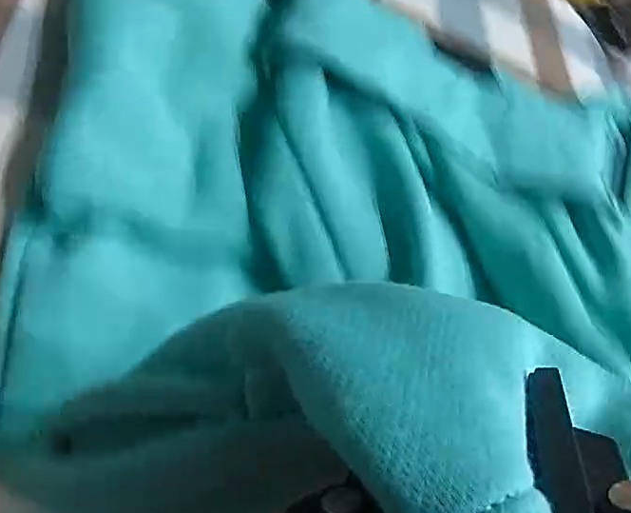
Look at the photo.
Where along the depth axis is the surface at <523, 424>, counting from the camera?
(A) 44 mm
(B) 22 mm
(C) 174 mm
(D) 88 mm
D
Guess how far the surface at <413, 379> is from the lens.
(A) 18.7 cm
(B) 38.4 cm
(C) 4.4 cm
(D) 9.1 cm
D
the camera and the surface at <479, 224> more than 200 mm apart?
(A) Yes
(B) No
A
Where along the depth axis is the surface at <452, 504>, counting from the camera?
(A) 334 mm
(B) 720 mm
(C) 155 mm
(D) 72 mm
D
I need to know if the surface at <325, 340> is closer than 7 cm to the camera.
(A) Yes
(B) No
B
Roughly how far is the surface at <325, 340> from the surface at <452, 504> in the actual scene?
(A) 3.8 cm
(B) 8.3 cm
A
